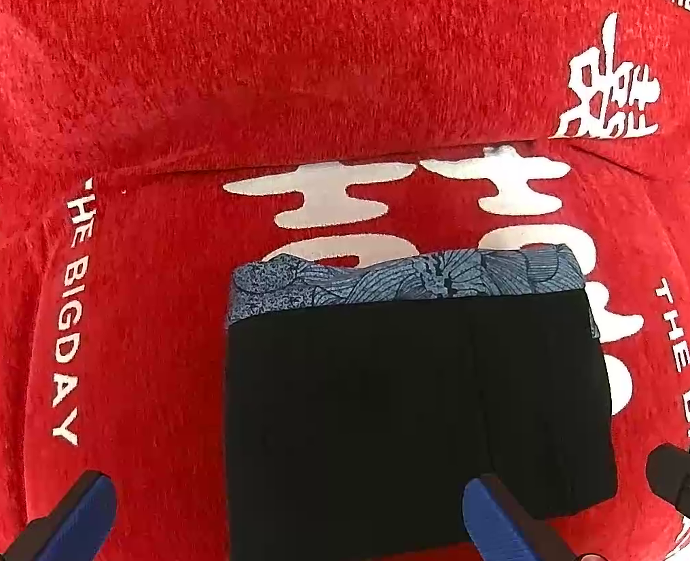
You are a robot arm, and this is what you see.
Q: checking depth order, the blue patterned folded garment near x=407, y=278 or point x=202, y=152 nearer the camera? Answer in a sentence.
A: Between the blue patterned folded garment near x=407, y=278 and point x=202, y=152, the one more in the foreground is the blue patterned folded garment near x=407, y=278.
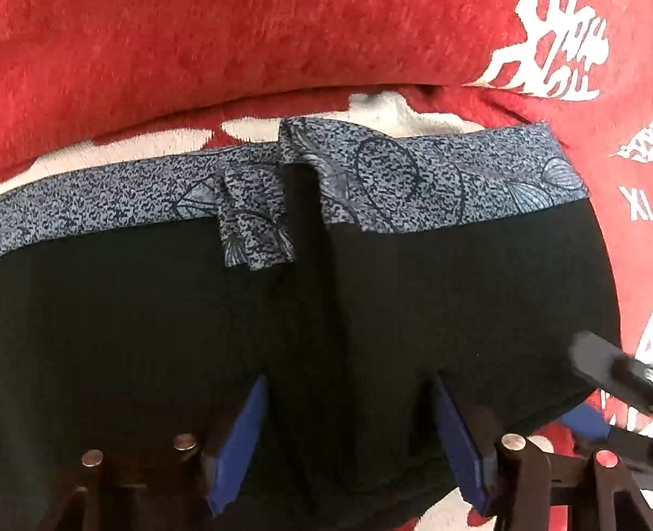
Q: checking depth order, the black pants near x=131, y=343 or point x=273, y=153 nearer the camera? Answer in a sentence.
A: Between the black pants near x=131, y=343 and point x=273, y=153, the one more in the foreground is the black pants near x=131, y=343.
